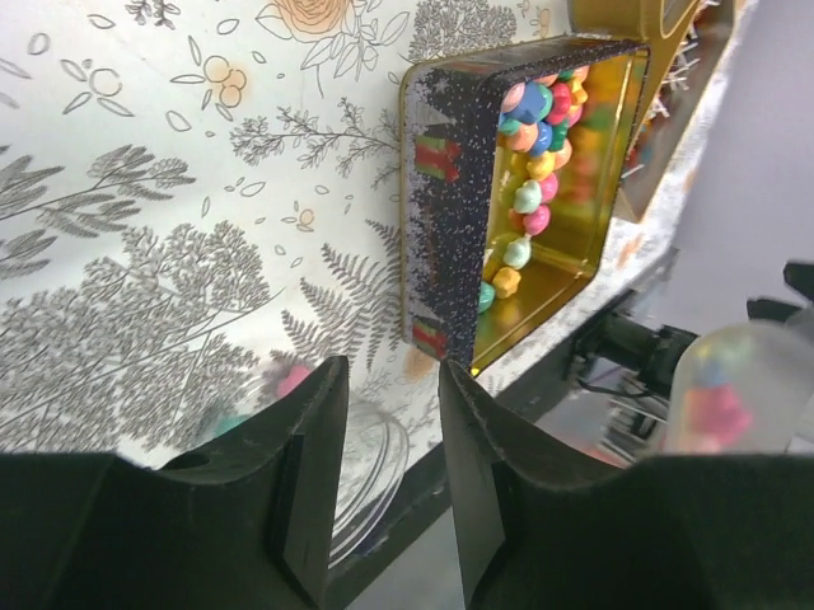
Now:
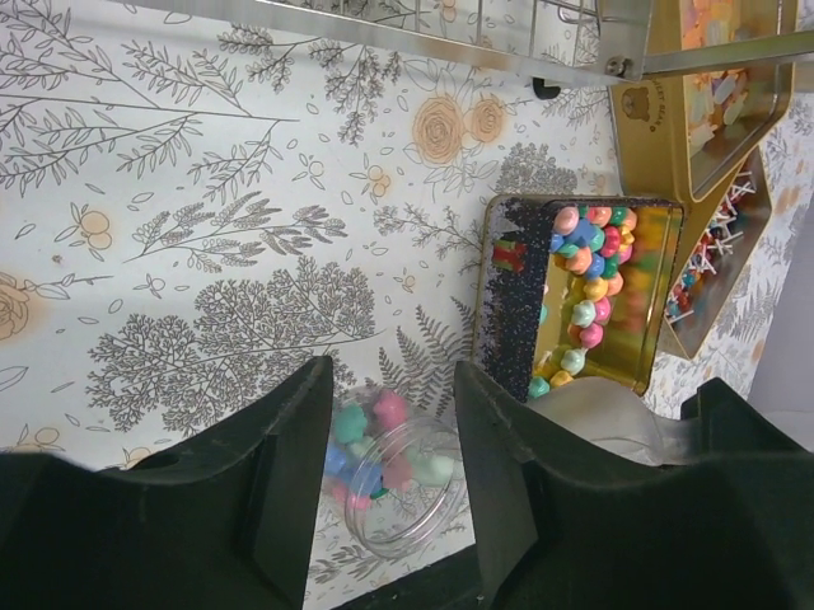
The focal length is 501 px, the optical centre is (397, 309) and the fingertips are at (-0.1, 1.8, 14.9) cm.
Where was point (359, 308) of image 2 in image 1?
[240, 273]
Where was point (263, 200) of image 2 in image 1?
[20, 159]
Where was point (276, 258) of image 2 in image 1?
[83, 246]
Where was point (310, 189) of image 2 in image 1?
[106, 122]
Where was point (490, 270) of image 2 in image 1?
[413, 176]
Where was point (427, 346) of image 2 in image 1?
[345, 288]
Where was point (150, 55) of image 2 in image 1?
out of view
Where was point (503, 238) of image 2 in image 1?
[427, 133]
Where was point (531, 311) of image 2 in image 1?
[473, 234]
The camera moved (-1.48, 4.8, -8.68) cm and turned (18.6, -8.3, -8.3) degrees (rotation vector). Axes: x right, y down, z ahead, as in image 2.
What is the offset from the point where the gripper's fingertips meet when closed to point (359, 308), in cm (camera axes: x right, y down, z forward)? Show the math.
Match in image 1: (240, 273)
Lens distortion: small
Corrected for the turn = (240, 273) rotated by (-18.6, 8.3, 8.3) degrees = (309, 419)
Parallax in y = 419 - 308 = 111 px
Pixels from centre = 419 - 309 = 110 px
Depth = (focal length * move down - pixels from centre * move ahead) / parallax = (501 * 4.8 - 110 * (-8.68)) / 111 = (2404.8 - (-954.8)) / 111 = 3359.6 / 111 = 30.3 cm
Right of the camera = (x - centre x) * depth / focal length = (359 - 397) * 30.3 / 501 = -2.3 cm
Down from the camera = (y - centre y) * depth / focal length = (308 - 309) * 30.3 / 501 = -0.1 cm
From the fingertips = (right, down, depth) - fingertips = (-2.3, -0.1, 30.3) - (-0.1, 1.8, 14.9) = (-2.2, -1.9, 15.4) cm
Would closing now pinch that exact spot? no
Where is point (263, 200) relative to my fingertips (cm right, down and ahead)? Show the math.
Match in image 1: (20, 159)
Lens distortion: small
Corrected for the turn = (20, 159) rotated by (-18.6, 8.3, 8.3) degrees = (150, 291)
Parallax in x = 150 - 263 = -113 px
Pixels from centre = 150 - 397 = -247 px
Depth = (focal length * move right - pixels from centre * move ahead) / parallax = (501 * (-1.48) - (-247) * (-8.68)) / (-113) = (-741.48 - 2143.96) / (-113) = -2885.44 / (-113) = 25.5 cm
Right of the camera = (x - centre x) * depth / focal length = (263 - 397) * 25.5 / 501 = -6.8 cm
Down from the camera = (y - centre y) * depth / focal length = (200 - 309) * 25.5 / 501 = -5.5 cm
From the fingertips = (right, down, depth) - fingertips = (-6.8, -5.5, 25.5) - (-0.1, 1.8, 14.9) = (-6.7, -7.3, 10.6) cm
Would closing now pinch that exact spot? no
